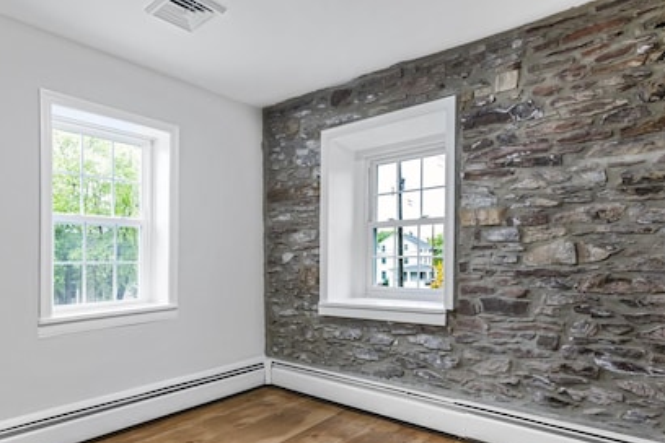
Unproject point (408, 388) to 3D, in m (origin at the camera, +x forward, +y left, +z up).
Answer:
(3.01, -0.51, -1.18)

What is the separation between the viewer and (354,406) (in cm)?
319

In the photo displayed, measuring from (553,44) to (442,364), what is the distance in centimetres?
199

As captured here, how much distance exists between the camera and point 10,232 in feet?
7.16

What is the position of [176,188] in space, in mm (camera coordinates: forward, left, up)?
(3126, 1176, 242)

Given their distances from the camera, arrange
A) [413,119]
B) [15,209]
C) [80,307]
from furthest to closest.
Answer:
[413,119] → [80,307] → [15,209]

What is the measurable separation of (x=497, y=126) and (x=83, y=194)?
268cm

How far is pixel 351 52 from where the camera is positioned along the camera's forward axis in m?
3.02

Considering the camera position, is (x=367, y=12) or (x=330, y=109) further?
(x=330, y=109)

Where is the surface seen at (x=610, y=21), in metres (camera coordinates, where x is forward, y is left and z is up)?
(2.60, -1.40, 1.01)

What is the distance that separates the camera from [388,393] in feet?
10.1

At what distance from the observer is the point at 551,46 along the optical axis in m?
2.74

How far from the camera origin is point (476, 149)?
2918 mm

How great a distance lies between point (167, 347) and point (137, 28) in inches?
81.9

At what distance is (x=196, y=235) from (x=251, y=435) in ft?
5.03

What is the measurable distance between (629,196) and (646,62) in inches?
26.1

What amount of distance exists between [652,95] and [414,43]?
4.16 ft

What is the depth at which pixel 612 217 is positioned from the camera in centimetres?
249

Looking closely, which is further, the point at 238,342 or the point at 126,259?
the point at 238,342

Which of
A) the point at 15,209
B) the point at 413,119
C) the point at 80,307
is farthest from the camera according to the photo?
the point at 413,119

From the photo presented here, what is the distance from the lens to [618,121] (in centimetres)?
254

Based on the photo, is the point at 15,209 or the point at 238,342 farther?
the point at 238,342

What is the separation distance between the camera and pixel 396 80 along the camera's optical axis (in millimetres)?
3256
